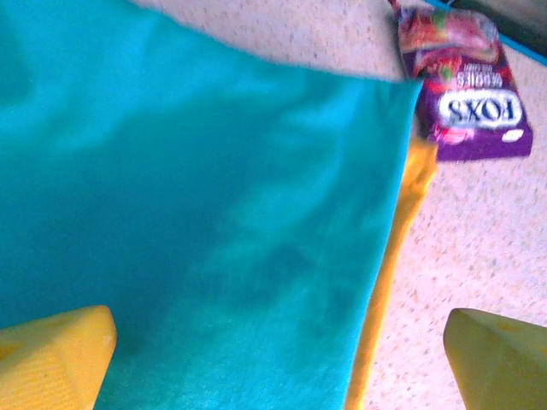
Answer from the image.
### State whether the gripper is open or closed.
It is open.

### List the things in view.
A teal cloth, a yellow-orange cloth partly under it, a purple Fox's packet, a blue-edged object in the top right corner and the gripper's yellow fingers are in view on a speckled surface.

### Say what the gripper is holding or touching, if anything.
The gripper doesn't appear to be holding anything.

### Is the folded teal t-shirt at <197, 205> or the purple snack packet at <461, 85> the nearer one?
The folded teal t-shirt

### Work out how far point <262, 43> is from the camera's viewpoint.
0.276 metres

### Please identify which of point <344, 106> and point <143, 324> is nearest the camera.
Point <143, 324>

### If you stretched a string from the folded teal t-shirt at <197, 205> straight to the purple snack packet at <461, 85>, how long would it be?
0.278 metres

